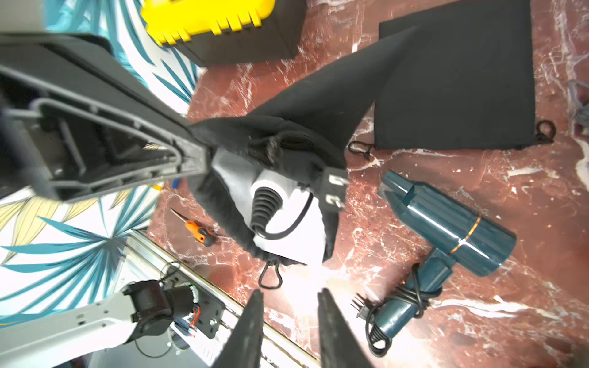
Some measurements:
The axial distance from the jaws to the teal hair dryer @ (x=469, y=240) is 13cm.
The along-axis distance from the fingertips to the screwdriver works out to 31cm.
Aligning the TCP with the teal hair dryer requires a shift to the right.
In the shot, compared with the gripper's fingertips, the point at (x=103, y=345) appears lower.
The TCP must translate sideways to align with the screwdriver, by 20cm left.
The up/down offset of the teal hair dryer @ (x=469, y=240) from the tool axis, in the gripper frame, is 8cm down.
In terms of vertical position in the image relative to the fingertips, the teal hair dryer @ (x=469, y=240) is further up.
